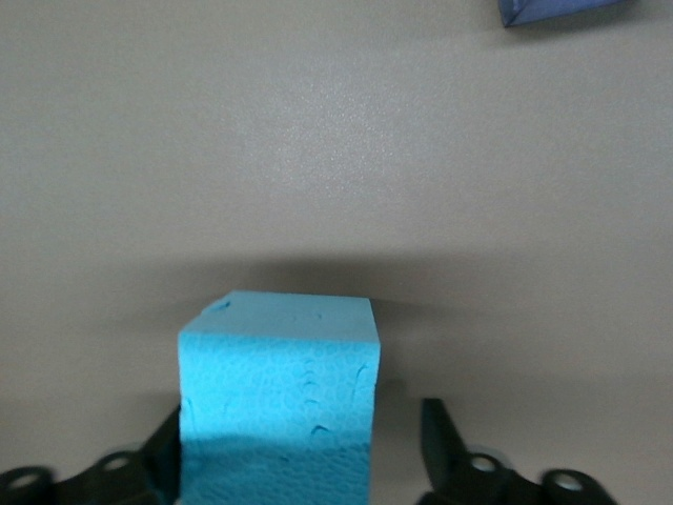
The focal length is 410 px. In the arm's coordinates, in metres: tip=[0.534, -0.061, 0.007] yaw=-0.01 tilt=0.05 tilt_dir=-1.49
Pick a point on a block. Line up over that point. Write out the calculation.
Block: pixel (279, 367)
Where the gripper would land: (314, 411)
Gap right in the image ~ -0.006 m
Gap up in the image ~ 0.037 m
Image right, in the arm's axes = (cos(yaw), sin(yaw)) = (cos(-0.01), sin(-0.01)) = (1.000, -0.010)
Image up, in the arm's axes = (-sin(yaw), cos(yaw)) = (0.010, 1.000)
Move = gap right * image right + gap up * image up = -0.006 * (1.000, -0.010) + 0.037 * (0.010, 1.000) = (-0.006, 0.037) m
Goal = tip + move = (0.534, -0.061) + (-0.006, 0.037) = (0.528, -0.024) m
Length of the move = sqrt((-0.006)**2 + 0.037**2) = 0.037 m
Lined up to begin with (within 0.02 m)? 0.037 >= 0.02, so no
